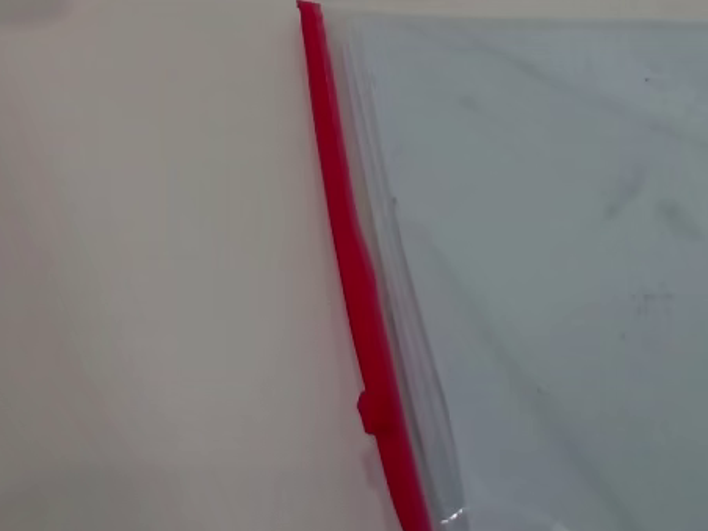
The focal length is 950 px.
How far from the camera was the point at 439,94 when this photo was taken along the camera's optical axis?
341 millimetres

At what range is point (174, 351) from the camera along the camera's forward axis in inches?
9.78

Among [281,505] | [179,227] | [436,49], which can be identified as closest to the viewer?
[281,505]

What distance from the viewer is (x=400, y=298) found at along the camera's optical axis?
0.884ft

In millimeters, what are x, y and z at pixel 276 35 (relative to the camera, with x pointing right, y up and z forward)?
(-29, 87, 359)

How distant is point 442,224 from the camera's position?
292 mm

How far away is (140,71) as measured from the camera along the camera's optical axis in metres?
0.335

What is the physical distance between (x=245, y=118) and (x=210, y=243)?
0.204 ft

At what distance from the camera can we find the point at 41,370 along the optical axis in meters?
0.241

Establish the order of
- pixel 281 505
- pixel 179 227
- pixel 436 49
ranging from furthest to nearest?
1. pixel 436 49
2. pixel 179 227
3. pixel 281 505

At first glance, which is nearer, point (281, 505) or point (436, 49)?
point (281, 505)

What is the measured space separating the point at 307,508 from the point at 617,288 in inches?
4.61

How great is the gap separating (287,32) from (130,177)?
0.101 metres

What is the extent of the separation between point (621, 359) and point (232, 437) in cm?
10.8

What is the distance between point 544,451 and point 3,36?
0.787 ft

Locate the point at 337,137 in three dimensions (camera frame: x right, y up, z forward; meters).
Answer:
(-0.006, 0.043, 0.318)

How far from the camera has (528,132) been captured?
33.0cm

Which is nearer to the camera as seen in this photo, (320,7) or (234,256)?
(234,256)

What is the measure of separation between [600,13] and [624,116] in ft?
0.237

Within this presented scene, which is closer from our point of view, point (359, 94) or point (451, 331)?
point (451, 331)

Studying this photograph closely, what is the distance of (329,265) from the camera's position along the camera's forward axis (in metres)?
0.275

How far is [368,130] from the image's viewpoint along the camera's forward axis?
1.057ft

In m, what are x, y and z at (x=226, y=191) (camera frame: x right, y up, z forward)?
(-0.040, 0.023, 0.294)
